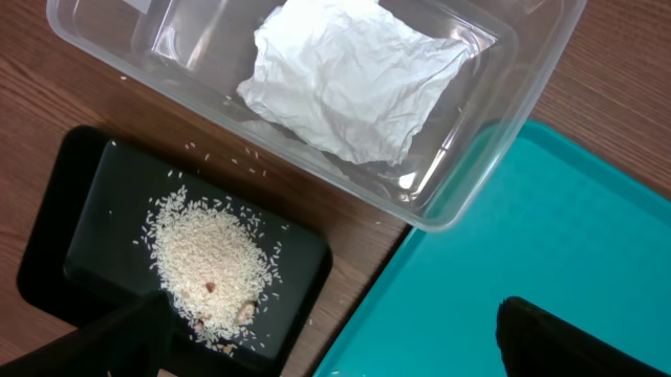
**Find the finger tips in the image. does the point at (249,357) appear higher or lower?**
Lower.

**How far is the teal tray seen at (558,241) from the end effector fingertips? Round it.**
12 inches.

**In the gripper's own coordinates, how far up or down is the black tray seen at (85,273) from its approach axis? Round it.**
7 inches down.

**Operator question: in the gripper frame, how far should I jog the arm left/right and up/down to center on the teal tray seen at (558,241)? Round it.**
8 inches right; 4 inches down.

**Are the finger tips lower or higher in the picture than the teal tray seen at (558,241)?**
Lower.

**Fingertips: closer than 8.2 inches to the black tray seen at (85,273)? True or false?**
False.

